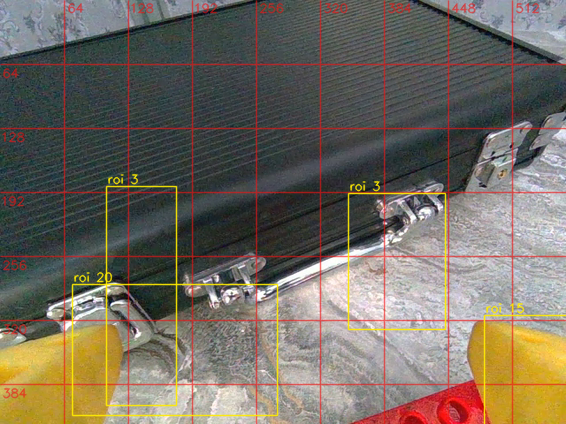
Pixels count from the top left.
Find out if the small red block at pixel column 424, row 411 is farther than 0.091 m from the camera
yep

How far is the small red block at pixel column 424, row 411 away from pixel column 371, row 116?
0.120 m

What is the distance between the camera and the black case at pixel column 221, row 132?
0.155 m

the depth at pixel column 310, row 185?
0.138 m

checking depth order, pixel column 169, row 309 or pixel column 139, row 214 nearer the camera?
pixel column 139, row 214

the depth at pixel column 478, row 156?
0.168 m

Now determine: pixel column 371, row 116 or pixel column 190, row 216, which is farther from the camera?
pixel column 371, row 116

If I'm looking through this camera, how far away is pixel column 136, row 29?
0.244 m

